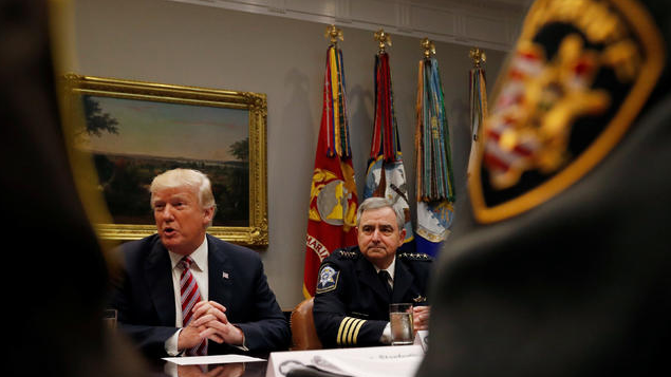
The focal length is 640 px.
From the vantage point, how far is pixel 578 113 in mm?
441

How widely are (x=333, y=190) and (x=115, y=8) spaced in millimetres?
2443

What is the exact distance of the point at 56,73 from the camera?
398 mm

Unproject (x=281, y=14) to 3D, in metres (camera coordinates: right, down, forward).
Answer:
(-0.51, -1.66, 6.05)

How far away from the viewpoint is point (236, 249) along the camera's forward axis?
11.3ft

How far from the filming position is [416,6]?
6.65 m

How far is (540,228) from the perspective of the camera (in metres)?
0.44

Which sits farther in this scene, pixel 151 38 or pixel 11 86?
pixel 151 38

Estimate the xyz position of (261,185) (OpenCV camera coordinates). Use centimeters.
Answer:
(-67, -3, 579)

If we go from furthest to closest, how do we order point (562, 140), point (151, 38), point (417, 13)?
point (417, 13), point (151, 38), point (562, 140)

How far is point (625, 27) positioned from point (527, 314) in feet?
0.68

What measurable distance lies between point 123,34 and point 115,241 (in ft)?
5.87

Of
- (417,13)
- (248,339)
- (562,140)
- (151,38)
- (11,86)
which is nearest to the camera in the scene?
(11,86)

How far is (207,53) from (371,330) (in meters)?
3.56

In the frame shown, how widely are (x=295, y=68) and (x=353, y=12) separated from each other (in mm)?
871

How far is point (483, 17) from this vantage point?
7026 millimetres

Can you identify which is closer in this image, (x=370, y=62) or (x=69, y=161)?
(x=69, y=161)

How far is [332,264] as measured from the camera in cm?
369

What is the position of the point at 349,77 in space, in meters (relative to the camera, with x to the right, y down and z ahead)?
(0.14, -1.10, 6.30)

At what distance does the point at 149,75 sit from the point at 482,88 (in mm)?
3216

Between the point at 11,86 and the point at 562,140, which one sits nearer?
the point at 11,86

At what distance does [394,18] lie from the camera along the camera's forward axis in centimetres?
654

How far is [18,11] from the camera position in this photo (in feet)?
1.27
